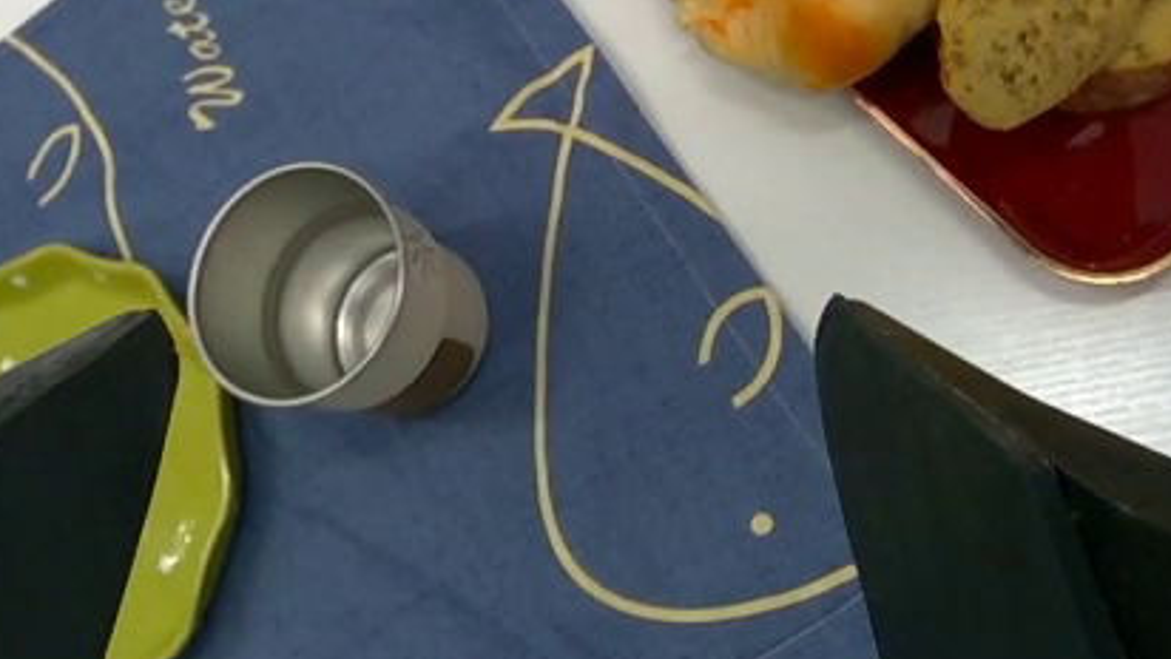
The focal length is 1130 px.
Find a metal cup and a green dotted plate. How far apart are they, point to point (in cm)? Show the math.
Metal cup: pixel (328, 299), depth ≈ 40.1 cm
Green dotted plate: pixel (18, 308), depth ≈ 47.7 cm
Gap in the image plane ≈ 14.7 cm
Depth gap = 47.7 − 40.1 = 7.6 cm
Straight-line distance = √(gap in the image plane² + depth gap²) = √(14.7² + 7.6²) = 16.5 cm
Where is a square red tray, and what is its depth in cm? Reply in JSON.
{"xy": [1109, 194], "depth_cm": 34.6}
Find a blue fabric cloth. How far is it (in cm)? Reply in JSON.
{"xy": [510, 612], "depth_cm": 37.1}
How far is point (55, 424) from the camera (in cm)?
11.3
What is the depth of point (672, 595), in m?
0.355
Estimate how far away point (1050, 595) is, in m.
0.083
